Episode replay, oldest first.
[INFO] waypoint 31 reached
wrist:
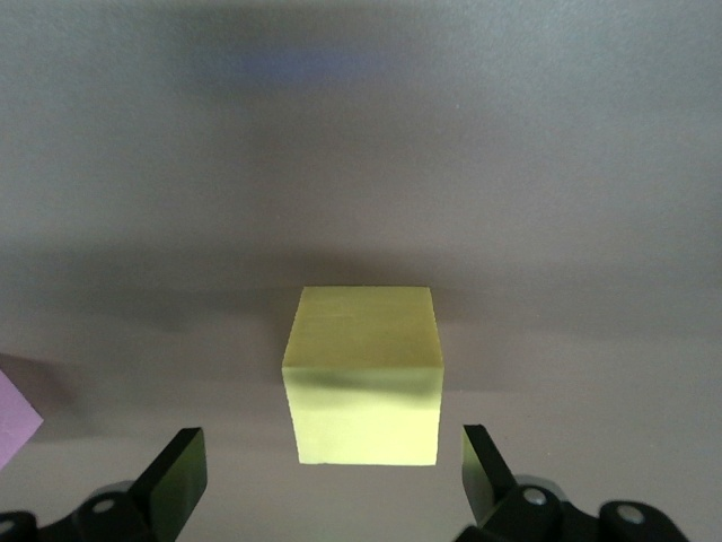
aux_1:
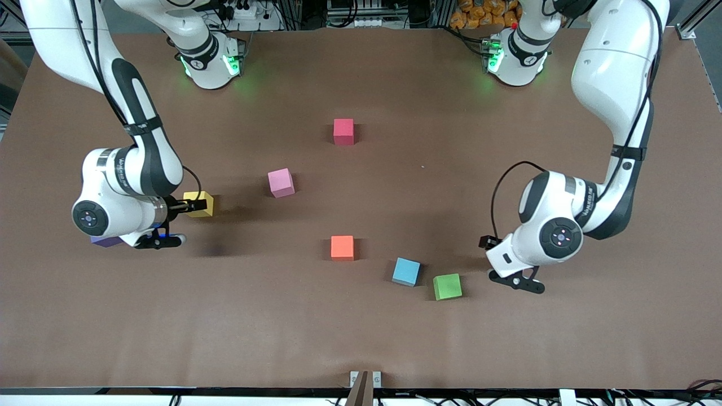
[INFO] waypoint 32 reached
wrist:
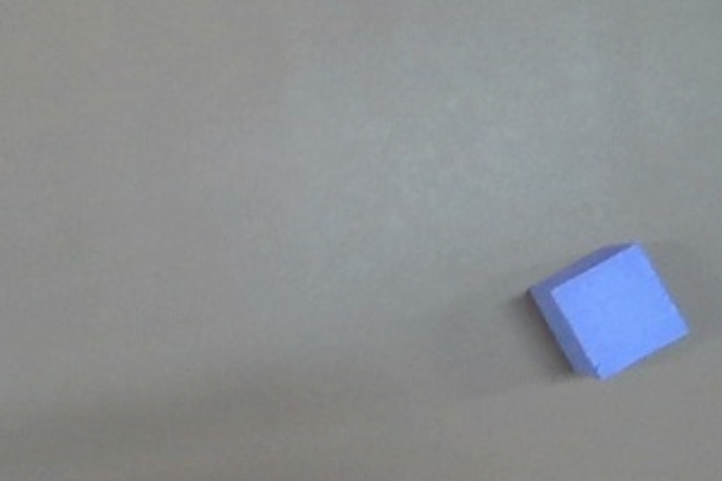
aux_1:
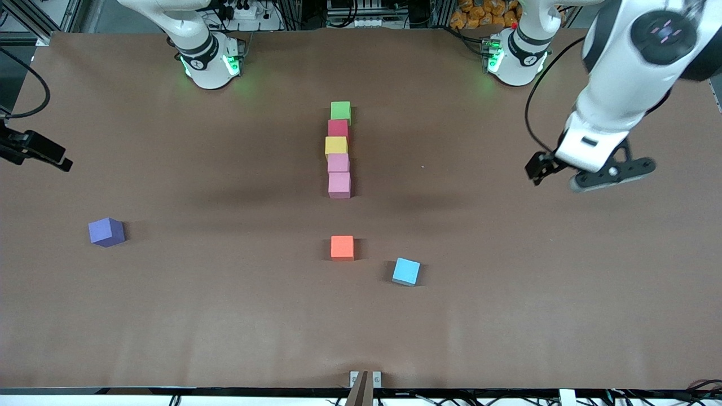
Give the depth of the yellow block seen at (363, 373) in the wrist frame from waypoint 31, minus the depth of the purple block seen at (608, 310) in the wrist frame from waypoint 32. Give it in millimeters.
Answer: -367 mm.
